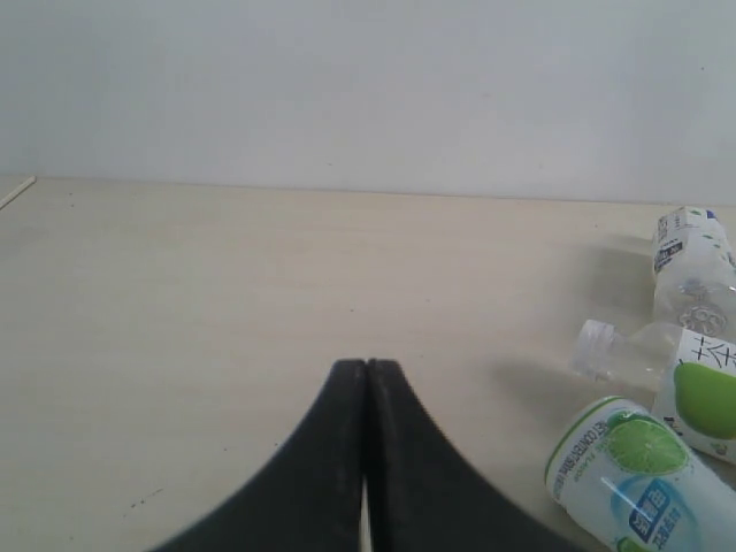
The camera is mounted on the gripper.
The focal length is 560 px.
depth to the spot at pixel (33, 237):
0.57 m
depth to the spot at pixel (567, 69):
0.61 m
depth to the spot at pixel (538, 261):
0.57 m
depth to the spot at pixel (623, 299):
0.52 m
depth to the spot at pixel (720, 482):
0.27 m
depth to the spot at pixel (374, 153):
0.67 m
